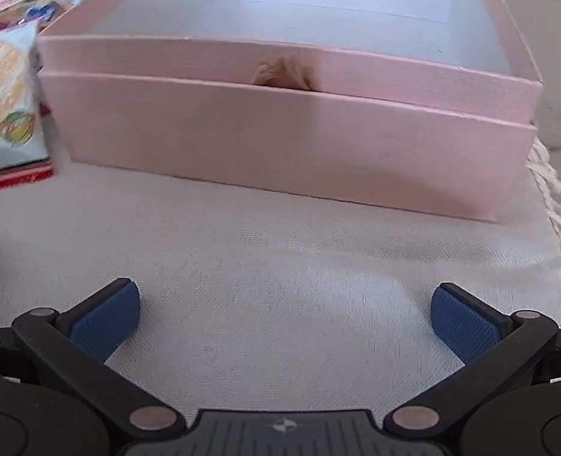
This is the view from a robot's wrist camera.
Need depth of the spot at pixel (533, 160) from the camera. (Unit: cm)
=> 19.9cm
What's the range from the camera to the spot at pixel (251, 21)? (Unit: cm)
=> 28.4cm
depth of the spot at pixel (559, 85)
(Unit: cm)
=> 40.9cm
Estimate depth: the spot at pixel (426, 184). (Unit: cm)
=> 16.3cm
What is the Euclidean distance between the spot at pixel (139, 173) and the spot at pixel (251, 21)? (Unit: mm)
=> 156mm
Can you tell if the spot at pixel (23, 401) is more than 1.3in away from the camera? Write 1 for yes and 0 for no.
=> 1
